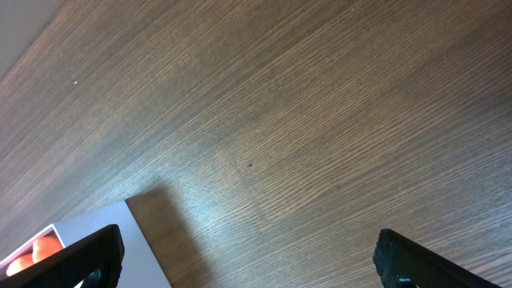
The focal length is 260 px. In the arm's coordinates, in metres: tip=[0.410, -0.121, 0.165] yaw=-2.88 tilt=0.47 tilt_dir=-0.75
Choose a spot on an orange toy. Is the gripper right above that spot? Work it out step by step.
Orange toy: at (18, 262)
Going straight down, the gripper lands at: (300, 171)
Gap right in the picture ~ -0.292 m
Gap up in the picture ~ -0.102 m
Picture right, in the arm's axes = (cos(yaw), sin(yaw)) = (cos(-2.88), sin(-2.88)) = (-0.966, -0.259)
Picture up, in the arm's axes = (-sin(yaw), cos(yaw)) = (0.259, -0.966)
Move = gap right * picture right + gap up * picture up = -0.292 * (-0.966, -0.259) + (-0.102) * (0.259, -0.966) = (0.256, 0.174) m
New position = tip + move = (0.410, -0.121) + (0.256, 0.174) = (0.666, 0.053) m
Distance to move = sqrt(0.256**2 + 0.174**2) = 0.310 m
Lined up (within 0.02 m)? 0.310 >= 0.02, so no
